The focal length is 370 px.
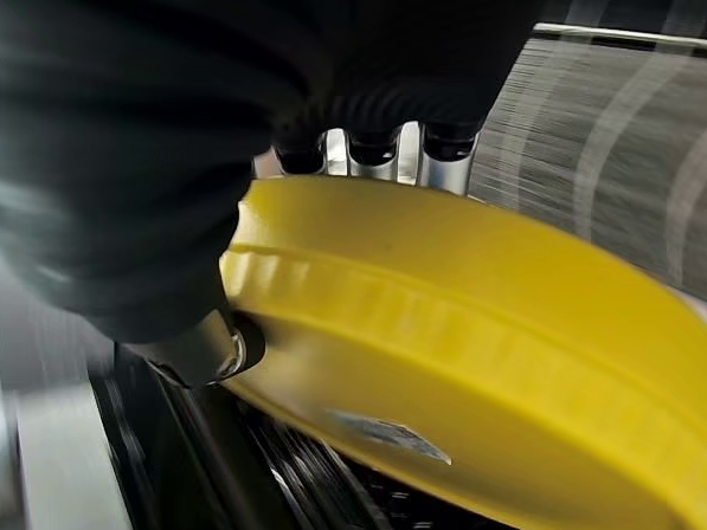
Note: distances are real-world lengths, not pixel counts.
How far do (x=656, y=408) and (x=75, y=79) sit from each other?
11.9cm

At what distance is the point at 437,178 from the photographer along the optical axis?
0.129 metres

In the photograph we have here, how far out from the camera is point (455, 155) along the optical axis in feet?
0.397

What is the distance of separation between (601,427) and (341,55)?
0.304 feet

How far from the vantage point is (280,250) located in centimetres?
9.9

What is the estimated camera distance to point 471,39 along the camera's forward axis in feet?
0.227

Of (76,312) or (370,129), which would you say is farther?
(370,129)

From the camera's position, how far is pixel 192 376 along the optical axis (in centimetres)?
9.8

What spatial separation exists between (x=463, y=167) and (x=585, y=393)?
7.6 cm

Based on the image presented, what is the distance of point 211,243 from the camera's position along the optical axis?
2.67 inches

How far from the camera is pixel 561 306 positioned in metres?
0.086

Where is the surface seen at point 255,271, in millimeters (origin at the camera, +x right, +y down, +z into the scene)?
(-27, 2, 101)

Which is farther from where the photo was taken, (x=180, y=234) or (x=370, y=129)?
(x=370, y=129)

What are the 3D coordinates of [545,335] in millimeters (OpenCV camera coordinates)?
(42, 16, 83)

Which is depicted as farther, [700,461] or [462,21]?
[700,461]

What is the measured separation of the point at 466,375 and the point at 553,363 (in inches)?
0.75

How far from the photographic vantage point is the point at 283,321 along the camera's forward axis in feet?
0.319

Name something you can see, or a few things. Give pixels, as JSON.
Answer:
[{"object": "plate", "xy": [482, 374]}]
